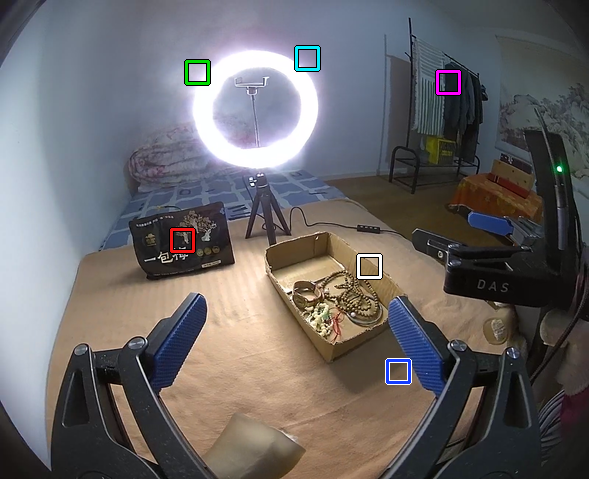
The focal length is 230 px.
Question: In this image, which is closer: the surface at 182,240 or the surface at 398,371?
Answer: Looks like the surface at 398,371.

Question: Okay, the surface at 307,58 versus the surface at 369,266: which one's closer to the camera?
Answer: Should be the surface at 369,266.

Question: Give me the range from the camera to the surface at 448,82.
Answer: Approximately 151.9 cm.

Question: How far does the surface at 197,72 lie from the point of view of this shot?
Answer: About 115.0 cm.

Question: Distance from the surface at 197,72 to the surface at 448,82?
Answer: They're about 229.5 cm apart.

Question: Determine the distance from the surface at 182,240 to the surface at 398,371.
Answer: It's about 50.1 cm.

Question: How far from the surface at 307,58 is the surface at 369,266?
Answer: Straight line: 179.8 cm.

